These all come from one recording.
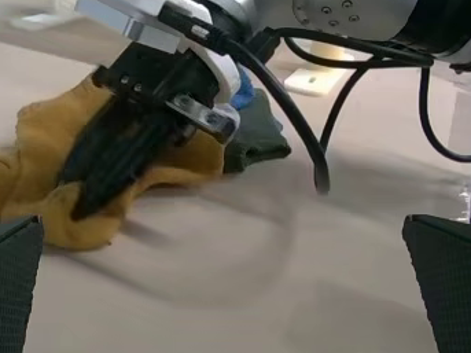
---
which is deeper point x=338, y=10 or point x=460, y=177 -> Point x=460, y=177
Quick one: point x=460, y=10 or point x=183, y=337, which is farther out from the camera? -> Point x=460, y=10
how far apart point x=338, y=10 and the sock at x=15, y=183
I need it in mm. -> Roughly 204 millimetres
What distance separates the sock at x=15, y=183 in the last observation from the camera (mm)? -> Roughly 301 millimetres
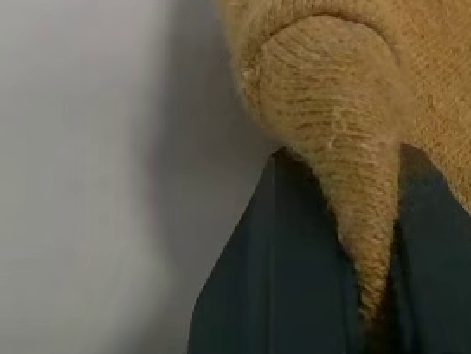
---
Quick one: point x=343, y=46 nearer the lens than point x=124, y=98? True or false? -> True
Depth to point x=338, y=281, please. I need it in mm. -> Roughly 64 millimetres
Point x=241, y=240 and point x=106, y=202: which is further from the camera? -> Point x=106, y=202
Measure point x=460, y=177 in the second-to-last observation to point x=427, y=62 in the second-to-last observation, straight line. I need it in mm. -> Roughly 109 millimetres
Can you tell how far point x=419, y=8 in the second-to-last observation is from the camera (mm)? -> Roughly 301 millimetres
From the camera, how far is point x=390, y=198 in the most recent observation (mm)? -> Roughly 69 millimetres
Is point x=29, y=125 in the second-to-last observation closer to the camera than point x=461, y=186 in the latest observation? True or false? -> False
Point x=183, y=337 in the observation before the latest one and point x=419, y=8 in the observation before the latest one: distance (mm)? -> Roughly 211 millimetres
